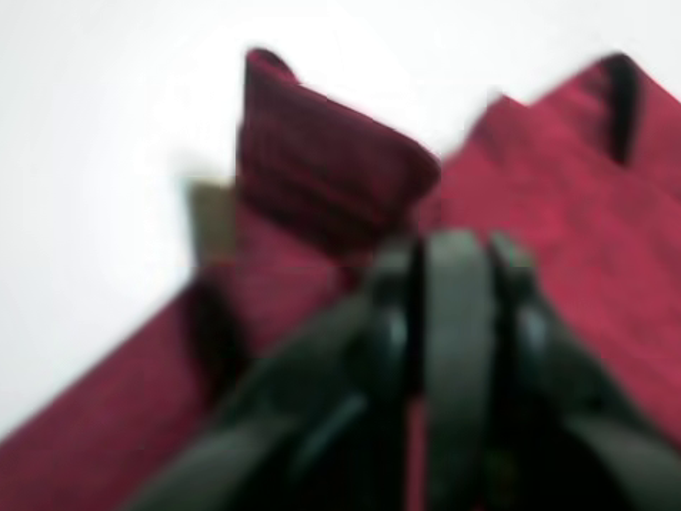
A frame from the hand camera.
more distant: the surface at [189, 92] or the surface at [404, 276]: the surface at [189, 92]
depth to the surface at [70, 12]: 6.8 inches
measured distance the surface at [403, 94] to the surface at [404, 276]: 3.6 inches
the surface at [64, 347] camera range: 6.1 inches
depth at the surface at [40, 386]: 6.0 inches
